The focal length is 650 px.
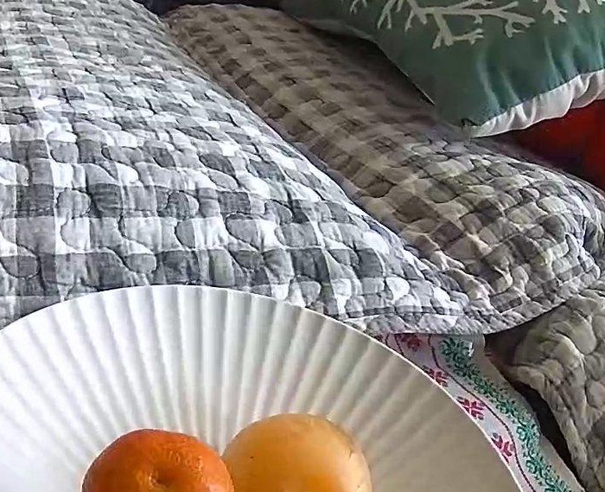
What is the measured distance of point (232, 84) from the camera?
573mm

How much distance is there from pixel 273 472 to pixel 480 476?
0.087 metres

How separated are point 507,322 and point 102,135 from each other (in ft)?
0.745

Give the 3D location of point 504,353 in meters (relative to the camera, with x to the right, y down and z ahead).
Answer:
(0.116, 0.056, 0.351)

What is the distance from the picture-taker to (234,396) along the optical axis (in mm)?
235

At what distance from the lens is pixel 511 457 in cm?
28.9

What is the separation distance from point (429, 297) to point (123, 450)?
0.700ft

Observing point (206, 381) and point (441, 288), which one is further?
point (441, 288)

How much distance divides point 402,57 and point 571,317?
0.816ft

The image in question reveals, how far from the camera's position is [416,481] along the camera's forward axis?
0.226 metres

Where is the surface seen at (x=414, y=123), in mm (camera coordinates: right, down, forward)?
(89, -96, 492)

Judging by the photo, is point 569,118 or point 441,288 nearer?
point 441,288

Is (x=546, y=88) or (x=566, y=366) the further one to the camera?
(x=546, y=88)

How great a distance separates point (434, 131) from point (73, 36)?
283mm

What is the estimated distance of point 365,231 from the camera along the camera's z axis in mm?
335

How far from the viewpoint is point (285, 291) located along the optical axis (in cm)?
28.4

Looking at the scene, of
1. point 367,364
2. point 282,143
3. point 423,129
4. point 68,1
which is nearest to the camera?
point 367,364

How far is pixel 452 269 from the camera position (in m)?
0.355

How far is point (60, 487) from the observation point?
7.16 inches

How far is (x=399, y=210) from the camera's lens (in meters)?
0.404

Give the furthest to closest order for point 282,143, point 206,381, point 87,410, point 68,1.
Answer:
1. point 68,1
2. point 282,143
3. point 206,381
4. point 87,410

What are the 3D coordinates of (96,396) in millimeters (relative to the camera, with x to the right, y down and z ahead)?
(-70, 51, 209)

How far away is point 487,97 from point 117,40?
286 millimetres
